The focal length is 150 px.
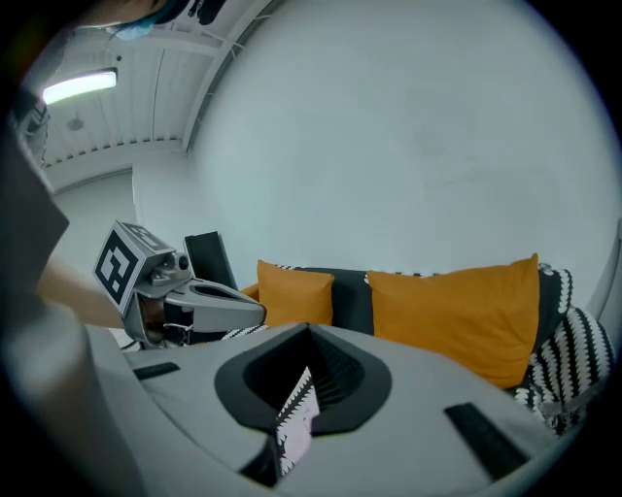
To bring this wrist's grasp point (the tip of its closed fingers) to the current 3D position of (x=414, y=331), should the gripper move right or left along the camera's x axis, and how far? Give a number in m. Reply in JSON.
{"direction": "right", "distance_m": 0.263}

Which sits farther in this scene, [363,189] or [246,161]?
[246,161]

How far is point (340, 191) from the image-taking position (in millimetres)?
581

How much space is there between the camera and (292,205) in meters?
0.782

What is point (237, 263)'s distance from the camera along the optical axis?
1.524m

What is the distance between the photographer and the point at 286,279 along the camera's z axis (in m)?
0.646

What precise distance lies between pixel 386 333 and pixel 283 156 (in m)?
0.916

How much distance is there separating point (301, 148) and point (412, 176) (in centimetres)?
52.2

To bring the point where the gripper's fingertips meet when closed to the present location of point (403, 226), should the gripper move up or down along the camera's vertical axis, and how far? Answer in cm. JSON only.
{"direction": "up", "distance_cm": 12.8}

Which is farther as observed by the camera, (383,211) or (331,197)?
(331,197)

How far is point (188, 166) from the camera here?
2.241 metres

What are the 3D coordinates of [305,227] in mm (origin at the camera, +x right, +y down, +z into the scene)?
(-24, -108, 760)

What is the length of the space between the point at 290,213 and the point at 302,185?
0.174 metres

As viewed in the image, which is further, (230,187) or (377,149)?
(230,187)

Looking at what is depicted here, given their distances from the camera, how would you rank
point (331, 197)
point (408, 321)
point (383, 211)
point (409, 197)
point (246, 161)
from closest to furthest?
point (408, 321)
point (409, 197)
point (383, 211)
point (331, 197)
point (246, 161)

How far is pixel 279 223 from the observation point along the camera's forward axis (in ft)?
2.926

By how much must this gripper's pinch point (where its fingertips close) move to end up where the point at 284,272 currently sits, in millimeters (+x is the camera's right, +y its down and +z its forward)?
(-117, 62, 581)

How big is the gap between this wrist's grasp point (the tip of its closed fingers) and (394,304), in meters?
0.336

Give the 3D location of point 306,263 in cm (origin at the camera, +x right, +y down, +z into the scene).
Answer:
(-2.0, 8.6, 81.6)

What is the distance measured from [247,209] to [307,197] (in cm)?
64.1

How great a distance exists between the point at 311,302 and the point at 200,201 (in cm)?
270.4

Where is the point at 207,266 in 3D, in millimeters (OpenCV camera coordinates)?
(-1279, 227, 1602)

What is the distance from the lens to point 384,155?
432 mm

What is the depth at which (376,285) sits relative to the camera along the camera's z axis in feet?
1.285

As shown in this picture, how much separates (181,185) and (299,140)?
2951 millimetres

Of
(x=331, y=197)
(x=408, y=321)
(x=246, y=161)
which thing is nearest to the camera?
(x=408, y=321)

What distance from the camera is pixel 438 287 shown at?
0.284 m
